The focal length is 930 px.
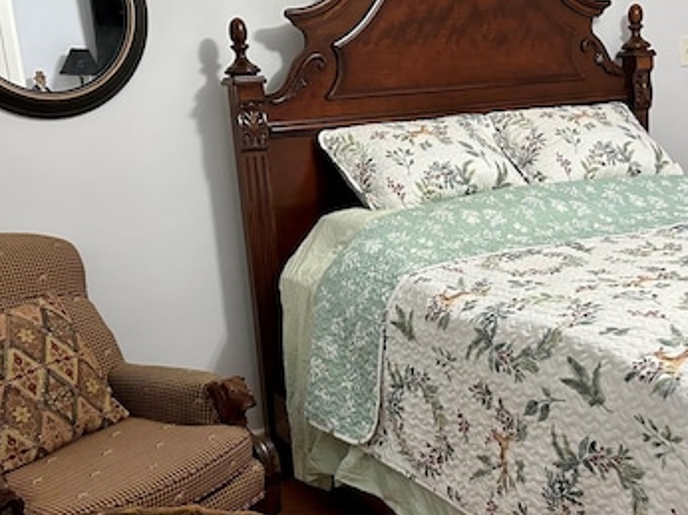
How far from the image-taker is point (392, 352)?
2.17 m

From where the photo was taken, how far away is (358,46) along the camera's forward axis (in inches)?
115

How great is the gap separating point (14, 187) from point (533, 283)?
4.86 feet

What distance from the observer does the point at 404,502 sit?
221 cm

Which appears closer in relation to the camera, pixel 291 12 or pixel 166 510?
pixel 166 510

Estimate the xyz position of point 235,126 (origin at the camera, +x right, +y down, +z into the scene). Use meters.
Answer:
(-0.32, -0.38, 2.76)

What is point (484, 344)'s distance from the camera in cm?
185

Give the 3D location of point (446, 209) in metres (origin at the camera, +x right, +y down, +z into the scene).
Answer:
(0.28, -0.13, 2.51)

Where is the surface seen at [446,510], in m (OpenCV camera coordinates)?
(0.23, 0.56, 2.04)

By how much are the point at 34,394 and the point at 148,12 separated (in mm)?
1165

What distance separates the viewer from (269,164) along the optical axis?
9.19 feet

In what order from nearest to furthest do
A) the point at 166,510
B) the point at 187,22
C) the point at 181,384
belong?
the point at 166,510, the point at 181,384, the point at 187,22

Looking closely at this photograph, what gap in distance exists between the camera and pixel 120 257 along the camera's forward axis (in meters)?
2.78

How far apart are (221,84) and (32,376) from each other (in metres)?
1.08

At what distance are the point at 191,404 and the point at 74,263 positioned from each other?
56 cm

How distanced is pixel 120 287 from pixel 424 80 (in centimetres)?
117

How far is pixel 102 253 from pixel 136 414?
1.86ft

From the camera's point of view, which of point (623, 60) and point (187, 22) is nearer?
point (187, 22)

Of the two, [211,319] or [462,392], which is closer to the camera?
[462,392]

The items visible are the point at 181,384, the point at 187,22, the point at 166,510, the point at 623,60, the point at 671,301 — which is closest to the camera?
the point at 166,510

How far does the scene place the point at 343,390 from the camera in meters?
2.36

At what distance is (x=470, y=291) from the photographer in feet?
6.64

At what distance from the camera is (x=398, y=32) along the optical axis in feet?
9.81
